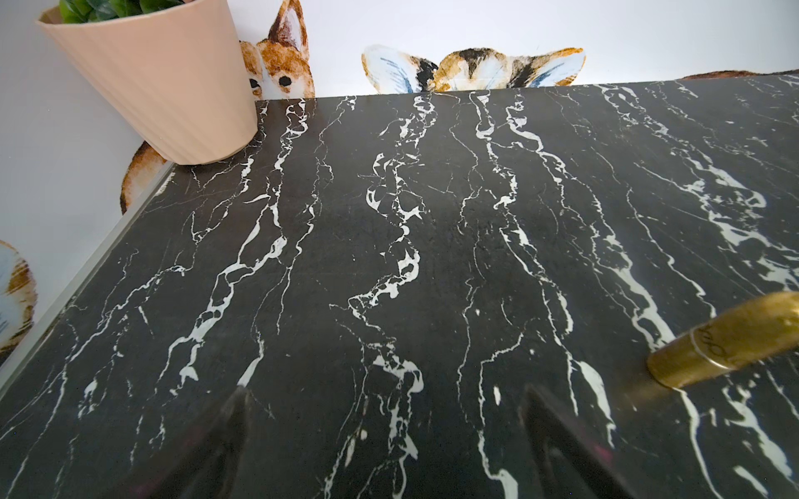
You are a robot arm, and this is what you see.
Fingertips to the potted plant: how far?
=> From the end effector fingertips to the potted plant it is 280 millimetres.
